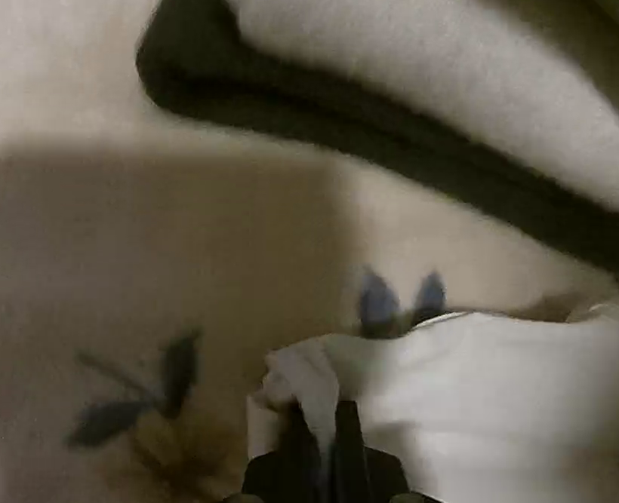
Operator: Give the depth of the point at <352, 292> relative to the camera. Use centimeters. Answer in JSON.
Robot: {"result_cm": 14.5}
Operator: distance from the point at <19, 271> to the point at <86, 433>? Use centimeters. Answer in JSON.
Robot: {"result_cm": 4.7}
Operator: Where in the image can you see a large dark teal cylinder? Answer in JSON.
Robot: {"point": null}
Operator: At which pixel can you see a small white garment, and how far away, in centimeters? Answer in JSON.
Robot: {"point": [503, 398], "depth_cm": 14.4}
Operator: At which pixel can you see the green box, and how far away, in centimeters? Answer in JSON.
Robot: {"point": null, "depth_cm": null}
